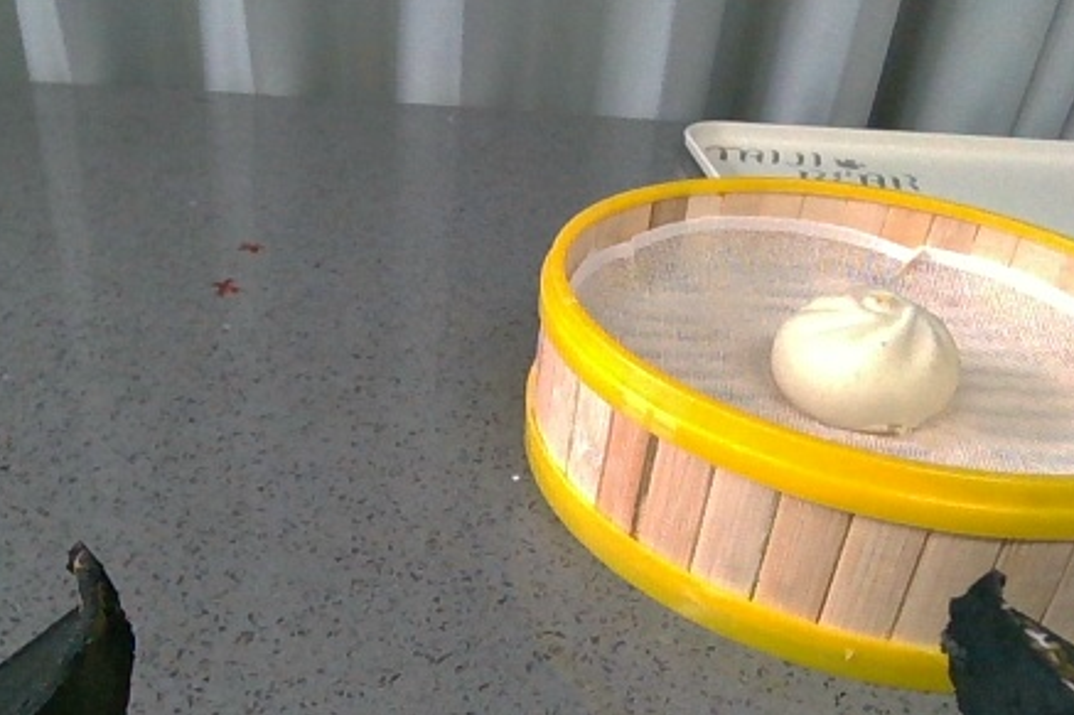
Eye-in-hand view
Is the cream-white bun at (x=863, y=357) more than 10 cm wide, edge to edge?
Nope.
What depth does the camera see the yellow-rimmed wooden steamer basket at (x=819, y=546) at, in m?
0.247
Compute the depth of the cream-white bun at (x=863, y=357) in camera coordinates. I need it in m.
0.309
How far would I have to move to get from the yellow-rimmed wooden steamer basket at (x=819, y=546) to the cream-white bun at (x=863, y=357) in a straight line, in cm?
8.9
